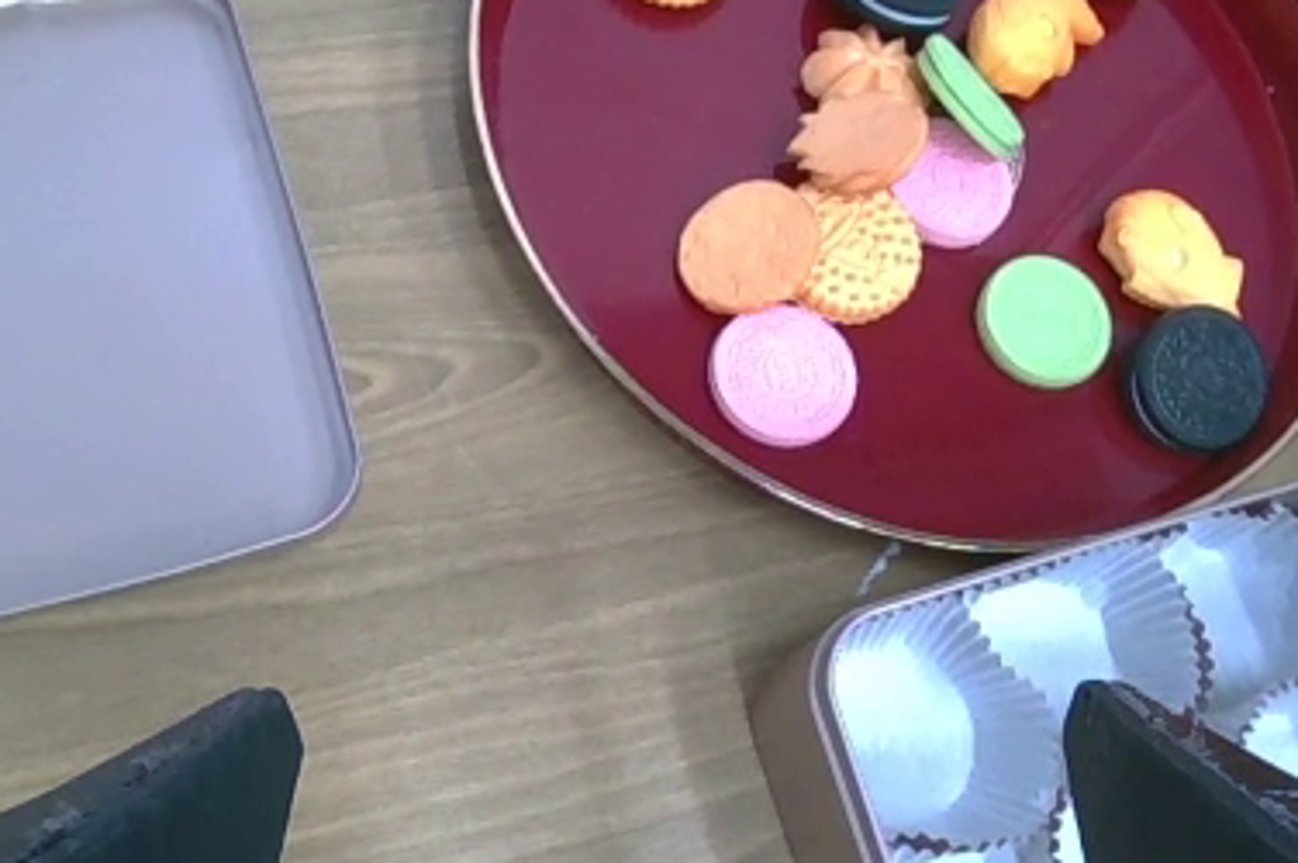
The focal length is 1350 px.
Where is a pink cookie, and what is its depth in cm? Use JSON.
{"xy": [785, 367], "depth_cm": 39.8}
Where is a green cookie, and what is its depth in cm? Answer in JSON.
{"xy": [951, 81], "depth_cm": 42.1}
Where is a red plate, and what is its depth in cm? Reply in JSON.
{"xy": [623, 108], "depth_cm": 41.9}
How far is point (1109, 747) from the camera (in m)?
0.135
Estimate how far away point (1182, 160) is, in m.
0.464
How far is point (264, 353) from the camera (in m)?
0.372
